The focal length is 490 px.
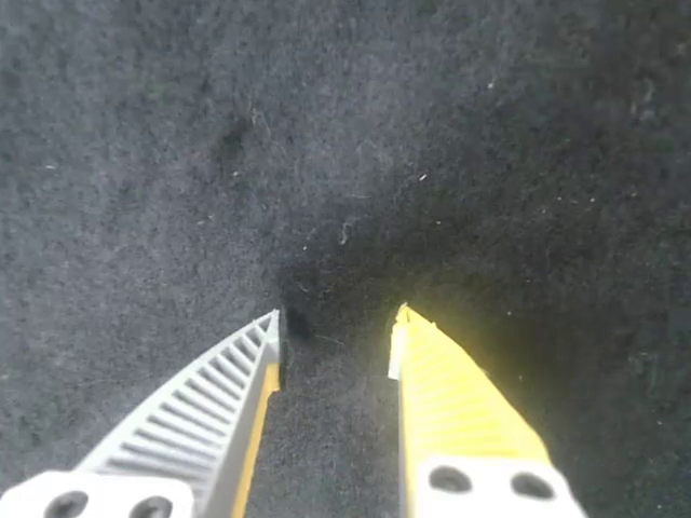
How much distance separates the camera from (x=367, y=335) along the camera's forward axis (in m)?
0.12

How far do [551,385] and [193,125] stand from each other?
110 mm

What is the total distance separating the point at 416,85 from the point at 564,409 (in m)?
0.09

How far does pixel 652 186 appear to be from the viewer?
0.369ft

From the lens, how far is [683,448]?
13.5cm

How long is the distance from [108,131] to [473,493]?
10.0 cm

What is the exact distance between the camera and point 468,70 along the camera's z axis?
105mm

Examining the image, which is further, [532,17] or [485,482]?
[532,17]

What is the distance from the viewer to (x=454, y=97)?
0.11m

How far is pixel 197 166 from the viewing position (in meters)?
0.11

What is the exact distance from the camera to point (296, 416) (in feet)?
0.44

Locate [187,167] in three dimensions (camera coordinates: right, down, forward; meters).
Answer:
(-0.033, -0.019, 0.112)

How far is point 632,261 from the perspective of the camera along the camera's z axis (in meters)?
0.12

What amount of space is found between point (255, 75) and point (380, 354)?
0.242 feet

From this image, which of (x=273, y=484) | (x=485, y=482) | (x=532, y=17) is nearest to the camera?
(x=485, y=482)

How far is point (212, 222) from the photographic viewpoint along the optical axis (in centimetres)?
11.6

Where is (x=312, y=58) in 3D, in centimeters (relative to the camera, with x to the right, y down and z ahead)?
(-0.4, -4.1, 10.4)

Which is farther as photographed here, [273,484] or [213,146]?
[273,484]

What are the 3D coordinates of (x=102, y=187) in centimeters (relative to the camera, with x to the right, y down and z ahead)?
(-5.3, -1.5, 11.3)

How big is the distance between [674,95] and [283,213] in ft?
0.29

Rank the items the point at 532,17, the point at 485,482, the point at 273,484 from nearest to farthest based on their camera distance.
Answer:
1. the point at 485,482
2. the point at 532,17
3. the point at 273,484

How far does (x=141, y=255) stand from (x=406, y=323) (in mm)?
65
